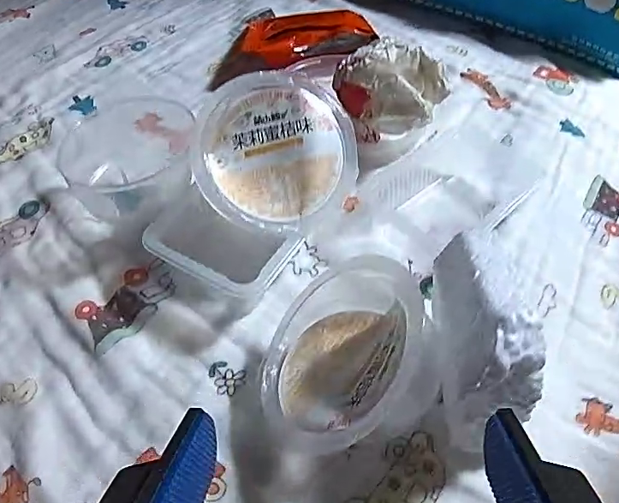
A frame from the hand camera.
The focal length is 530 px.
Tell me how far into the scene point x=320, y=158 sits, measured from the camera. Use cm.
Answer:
Maybe 21.6 cm.
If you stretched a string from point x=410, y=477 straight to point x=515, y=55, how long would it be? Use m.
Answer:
Estimated: 0.342 m.
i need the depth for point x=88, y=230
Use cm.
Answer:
Approximately 24.7 cm.
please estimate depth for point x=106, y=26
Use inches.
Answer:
15.4 in from the camera.
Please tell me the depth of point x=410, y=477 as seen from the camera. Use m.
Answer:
That's 0.176 m.
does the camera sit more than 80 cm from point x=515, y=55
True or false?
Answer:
false
